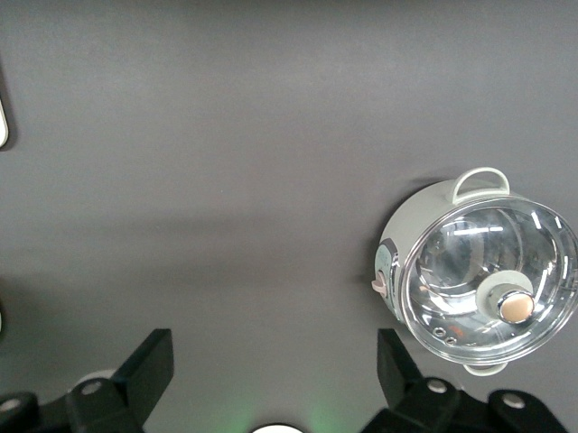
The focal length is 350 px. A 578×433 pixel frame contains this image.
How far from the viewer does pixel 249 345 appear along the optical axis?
636 millimetres

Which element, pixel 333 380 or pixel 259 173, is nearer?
pixel 259 173

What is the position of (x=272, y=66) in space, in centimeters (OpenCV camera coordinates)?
(-2.8, -22.2, 50.9)

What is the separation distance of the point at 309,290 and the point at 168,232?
0.843 feet

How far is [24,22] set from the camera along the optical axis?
19.42 inches

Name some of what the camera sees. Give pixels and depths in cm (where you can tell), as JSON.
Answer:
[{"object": "clear glass lid", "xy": [493, 290]}, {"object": "dark grey worktop", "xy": [225, 181], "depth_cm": 55.5}, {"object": "pale green cooking pot", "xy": [470, 271], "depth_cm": 55.2}]

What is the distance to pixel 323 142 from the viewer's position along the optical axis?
53.8 cm

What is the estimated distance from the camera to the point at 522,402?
9.4cm

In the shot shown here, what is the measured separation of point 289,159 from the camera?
545 mm

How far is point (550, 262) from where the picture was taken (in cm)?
47.7

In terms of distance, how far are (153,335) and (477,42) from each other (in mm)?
569

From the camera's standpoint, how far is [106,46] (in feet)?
1.645

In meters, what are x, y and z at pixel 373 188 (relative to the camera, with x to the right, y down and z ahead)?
(0.131, -0.046, 0.558)

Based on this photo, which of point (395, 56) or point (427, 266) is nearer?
point (395, 56)

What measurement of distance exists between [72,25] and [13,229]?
0.340m

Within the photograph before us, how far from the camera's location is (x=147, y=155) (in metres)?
0.543

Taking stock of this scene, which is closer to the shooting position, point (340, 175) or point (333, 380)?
point (340, 175)

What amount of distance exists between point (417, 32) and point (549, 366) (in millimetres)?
645
